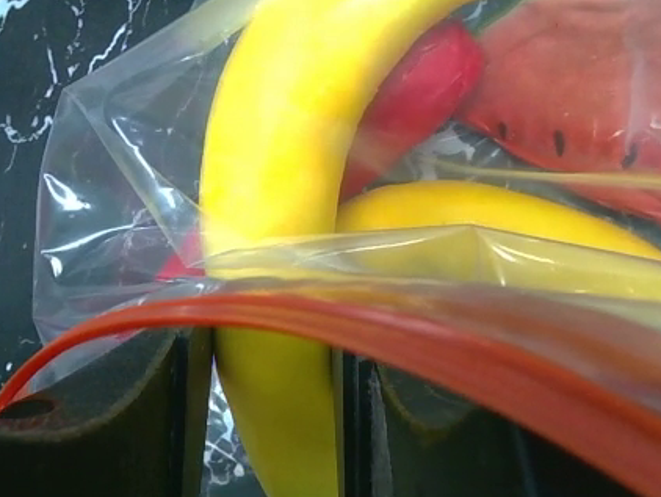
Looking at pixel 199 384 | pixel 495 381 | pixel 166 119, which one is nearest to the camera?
pixel 495 381

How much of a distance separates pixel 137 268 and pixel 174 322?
0.124m

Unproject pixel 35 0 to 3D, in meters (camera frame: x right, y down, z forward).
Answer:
(-0.132, -0.111, 0.267)

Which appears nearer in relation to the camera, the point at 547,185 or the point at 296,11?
the point at 296,11

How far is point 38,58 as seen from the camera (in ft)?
0.867

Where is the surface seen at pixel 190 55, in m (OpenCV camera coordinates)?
(-0.051, -0.069, 0.218)

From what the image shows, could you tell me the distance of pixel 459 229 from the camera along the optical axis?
14.2cm

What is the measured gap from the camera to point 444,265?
0.138 metres

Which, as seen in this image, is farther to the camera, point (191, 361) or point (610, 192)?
point (610, 192)

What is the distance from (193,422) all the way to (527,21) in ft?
0.424

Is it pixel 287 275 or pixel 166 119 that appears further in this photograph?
pixel 166 119

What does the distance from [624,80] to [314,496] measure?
0.410ft

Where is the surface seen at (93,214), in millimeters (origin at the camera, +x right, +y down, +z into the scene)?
(-94, -14, 240)

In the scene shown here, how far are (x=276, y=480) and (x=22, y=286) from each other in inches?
6.90

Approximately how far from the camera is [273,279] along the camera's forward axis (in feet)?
0.389

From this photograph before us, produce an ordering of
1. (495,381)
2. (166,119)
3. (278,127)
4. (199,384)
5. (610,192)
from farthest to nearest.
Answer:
(166,119) → (610,192) → (278,127) → (199,384) → (495,381)

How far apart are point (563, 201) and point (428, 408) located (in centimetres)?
10.3

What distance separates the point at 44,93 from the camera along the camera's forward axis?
0.858 feet

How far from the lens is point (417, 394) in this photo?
0.260ft

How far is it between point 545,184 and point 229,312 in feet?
0.313

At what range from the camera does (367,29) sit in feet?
0.421

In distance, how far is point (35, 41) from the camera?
0.266 metres

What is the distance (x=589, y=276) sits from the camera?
0.474 ft
